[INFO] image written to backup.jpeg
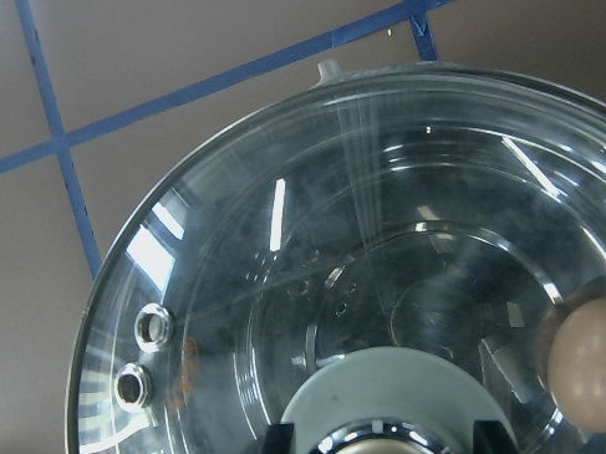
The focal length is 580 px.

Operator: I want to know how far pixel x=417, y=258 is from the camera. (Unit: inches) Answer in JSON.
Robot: {"answer_in": 11.1}
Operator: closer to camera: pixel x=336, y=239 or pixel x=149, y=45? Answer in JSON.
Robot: {"answer": "pixel x=336, y=239"}
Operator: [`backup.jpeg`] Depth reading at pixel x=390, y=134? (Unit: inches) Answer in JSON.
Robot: {"answer_in": 8.9}
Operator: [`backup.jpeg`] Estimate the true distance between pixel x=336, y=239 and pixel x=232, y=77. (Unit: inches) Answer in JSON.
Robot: {"answer_in": 5.6}
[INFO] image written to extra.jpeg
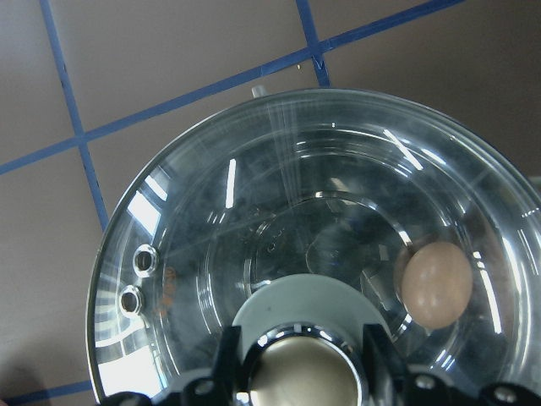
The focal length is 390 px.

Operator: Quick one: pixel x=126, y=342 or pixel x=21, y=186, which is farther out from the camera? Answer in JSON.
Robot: {"answer": "pixel x=21, y=186"}
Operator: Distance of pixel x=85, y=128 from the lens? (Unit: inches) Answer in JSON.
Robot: {"answer_in": 15.2}
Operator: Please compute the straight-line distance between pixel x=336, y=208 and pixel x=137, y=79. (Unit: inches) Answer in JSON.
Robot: {"answer_in": 9.1}
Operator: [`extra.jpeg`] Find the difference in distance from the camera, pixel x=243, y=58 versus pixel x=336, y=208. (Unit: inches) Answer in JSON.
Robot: {"answer_in": 2.5}
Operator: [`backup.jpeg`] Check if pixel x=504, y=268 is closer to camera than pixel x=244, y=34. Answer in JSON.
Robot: {"answer": true}
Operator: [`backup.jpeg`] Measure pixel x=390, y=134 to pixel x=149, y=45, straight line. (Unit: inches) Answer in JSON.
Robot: {"answer_in": 8.4}
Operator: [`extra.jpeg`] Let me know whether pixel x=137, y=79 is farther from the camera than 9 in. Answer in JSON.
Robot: {"answer": true}
